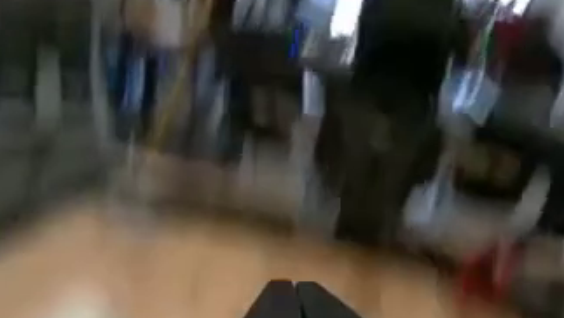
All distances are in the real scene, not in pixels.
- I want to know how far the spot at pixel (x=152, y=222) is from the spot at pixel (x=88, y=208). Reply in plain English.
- The 3D distance between the spot at pixel (x=152, y=222) and the spot at pixel (x=88, y=208) comes to 8.4 cm.
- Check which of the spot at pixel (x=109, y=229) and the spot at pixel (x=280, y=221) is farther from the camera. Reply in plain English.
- Measured from the camera, the farther of the spot at pixel (x=109, y=229) and the spot at pixel (x=280, y=221) is the spot at pixel (x=280, y=221).
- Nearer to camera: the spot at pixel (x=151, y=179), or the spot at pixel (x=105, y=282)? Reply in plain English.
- Measured from the camera, the closer of the spot at pixel (x=151, y=179) and the spot at pixel (x=105, y=282) is the spot at pixel (x=105, y=282).
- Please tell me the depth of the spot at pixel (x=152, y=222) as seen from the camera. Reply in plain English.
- From where the picture was taken, the spot at pixel (x=152, y=222) is about 67.6 cm away.
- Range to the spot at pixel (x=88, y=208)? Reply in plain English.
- As far as I can tell, the spot at pixel (x=88, y=208) is 68.3 cm from the camera.
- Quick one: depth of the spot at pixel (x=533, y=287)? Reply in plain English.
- As far as I can tell, the spot at pixel (x=533, y=287) is 59.7 cm from the camera.
